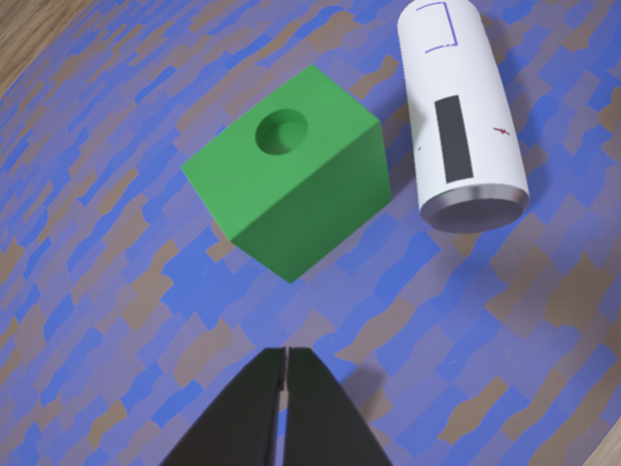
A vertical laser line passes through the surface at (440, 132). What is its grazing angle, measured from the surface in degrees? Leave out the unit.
56
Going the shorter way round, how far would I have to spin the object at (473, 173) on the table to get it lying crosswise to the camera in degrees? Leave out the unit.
89
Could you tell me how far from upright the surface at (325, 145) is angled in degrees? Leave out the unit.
90
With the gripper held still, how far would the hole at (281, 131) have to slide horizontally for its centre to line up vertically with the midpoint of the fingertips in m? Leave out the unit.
0.08
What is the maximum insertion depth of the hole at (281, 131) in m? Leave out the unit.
0.01
